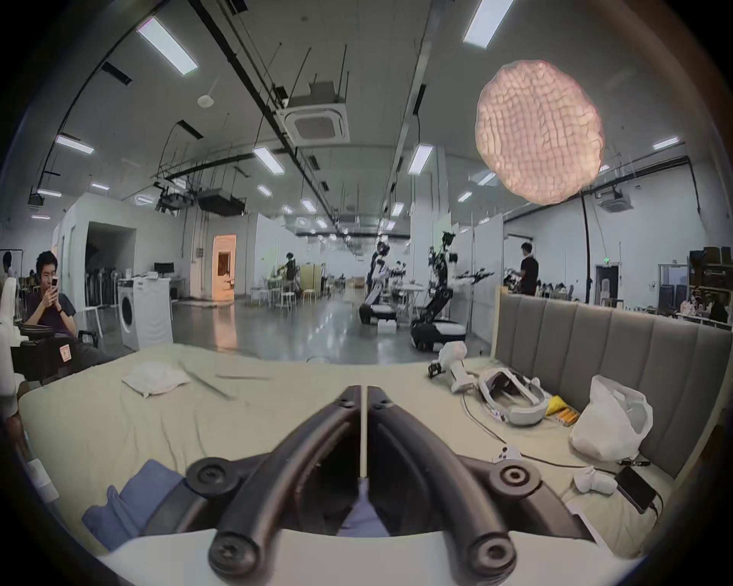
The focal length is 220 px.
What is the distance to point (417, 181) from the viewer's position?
5.700 meters

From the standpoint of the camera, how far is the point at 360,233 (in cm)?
711.4

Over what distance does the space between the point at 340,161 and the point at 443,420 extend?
7182 millimetres

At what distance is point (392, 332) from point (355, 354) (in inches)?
45.93

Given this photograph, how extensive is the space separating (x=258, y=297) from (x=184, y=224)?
3768 mm

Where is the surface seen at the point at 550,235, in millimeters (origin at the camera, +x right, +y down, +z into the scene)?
(6117, -1925, 5341)

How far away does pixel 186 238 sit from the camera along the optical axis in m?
5.376

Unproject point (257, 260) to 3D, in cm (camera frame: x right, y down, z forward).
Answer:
(-351.0, -105.4, 638.6)

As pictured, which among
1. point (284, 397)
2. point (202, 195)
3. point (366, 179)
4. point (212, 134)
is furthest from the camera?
point (366, 179)

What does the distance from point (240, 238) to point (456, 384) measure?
7.484 meters

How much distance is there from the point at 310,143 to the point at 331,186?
161.23 inches

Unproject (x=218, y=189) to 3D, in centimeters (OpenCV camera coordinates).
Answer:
(-432.1, -302.6, 487.0)

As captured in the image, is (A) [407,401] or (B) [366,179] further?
(B) [366,179]

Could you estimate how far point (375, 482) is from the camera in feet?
0.238

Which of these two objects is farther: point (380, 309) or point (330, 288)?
point (330, 288)

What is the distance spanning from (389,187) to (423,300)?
4.218m

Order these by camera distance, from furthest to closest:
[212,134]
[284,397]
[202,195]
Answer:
[202,195] > [212,134] > [284,397]

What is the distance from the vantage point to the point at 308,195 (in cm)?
687.3

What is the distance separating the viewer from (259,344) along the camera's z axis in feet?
8.612

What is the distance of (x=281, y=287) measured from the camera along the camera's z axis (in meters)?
5.910

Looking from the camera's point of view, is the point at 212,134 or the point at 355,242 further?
the point at 355,242

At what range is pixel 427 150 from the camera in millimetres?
3498

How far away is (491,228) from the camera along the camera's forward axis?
2.580 metres
